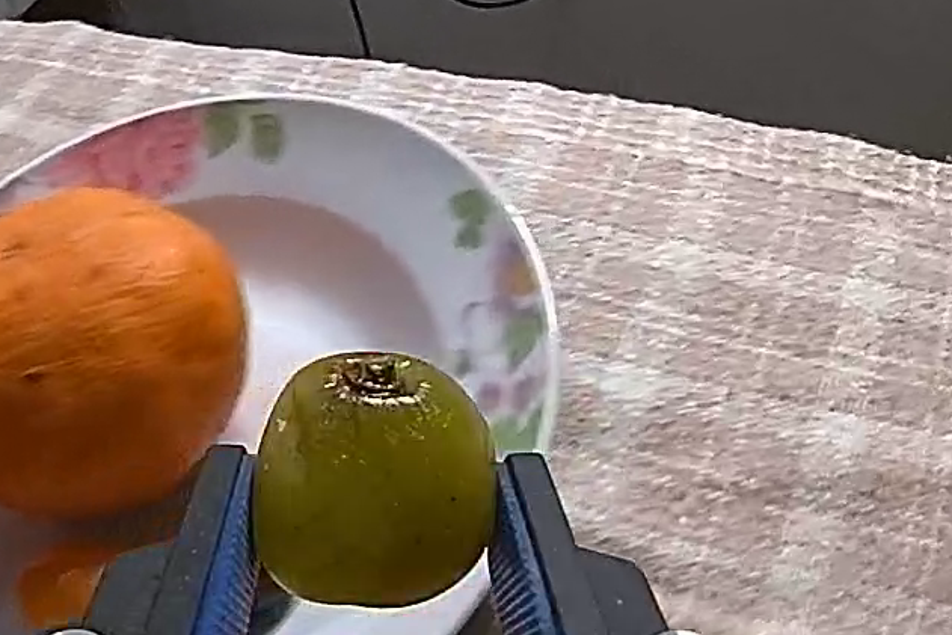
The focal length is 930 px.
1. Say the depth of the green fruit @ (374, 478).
I'd estimate 0.11m.
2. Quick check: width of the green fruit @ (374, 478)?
Somewhere near 0.03m.
